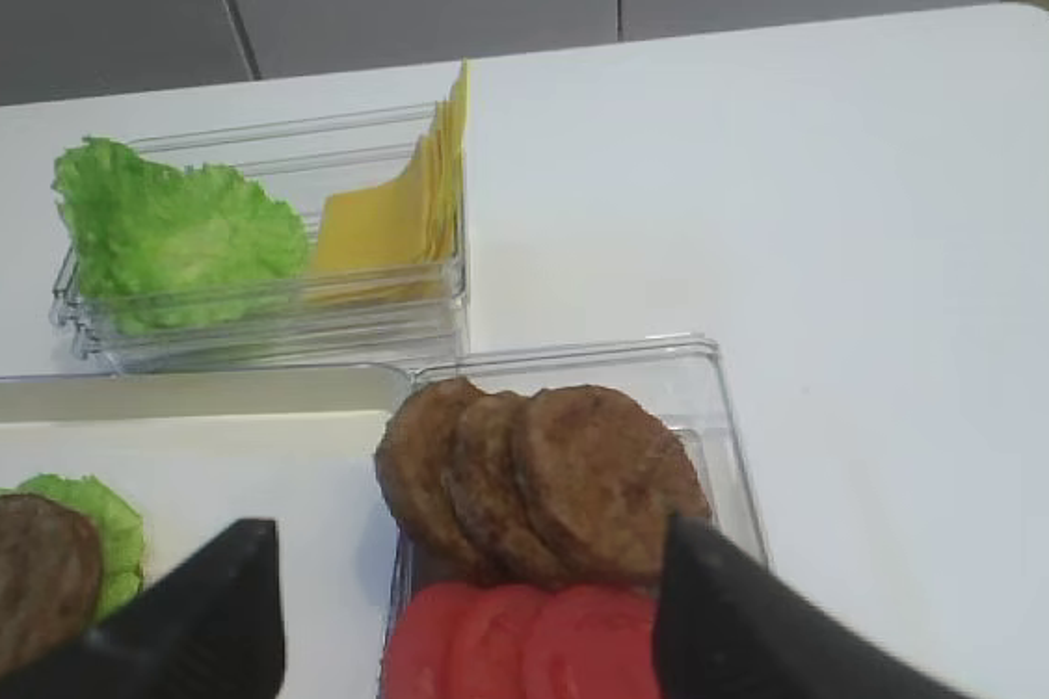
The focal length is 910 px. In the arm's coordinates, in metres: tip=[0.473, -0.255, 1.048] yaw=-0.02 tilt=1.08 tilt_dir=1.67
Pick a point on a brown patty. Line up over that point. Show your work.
Brown patty: pixel (605, 469)
Going straight down, the gripper lands: below the picture
Offset right in the picture: about 0.014 m
Offset up in the picture: about 0.151 m
Picture right, in the arm's axes = (cos(yaw), sin(yaw)) = (cos(-0.02), sin(-0.02)) = (1.000, -0.020)
Picture up, in the arm's axes = (-sin(yaw), cos(yaw)) = (0.020, 1.000)
Move = offset right * picture right + offset up * picture up = 0.014 * (1.000, -0.020) + 0.151 * (0.020, 1.000) = (0.017, 0.151) m
New position = tip + move = (0.473, -0.255) + (0.017, 0.151) = (0.490, -0.104) m
Length of the move = sqrt(0.017^2 + 0.151^2) = 0.152 m
Lined up before moving (within 0.02 m)? 0.152 >= 0.02, so no
